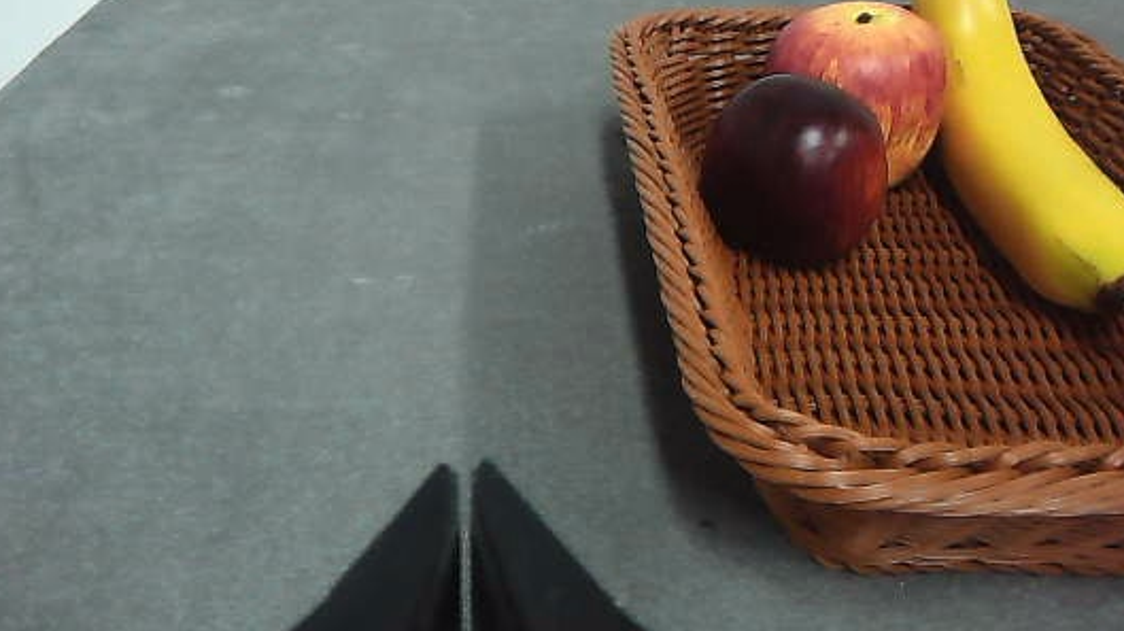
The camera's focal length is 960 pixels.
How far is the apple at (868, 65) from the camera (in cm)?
36.3
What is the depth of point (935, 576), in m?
0.25
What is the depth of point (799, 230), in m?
0.33
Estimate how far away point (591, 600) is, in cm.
8.7
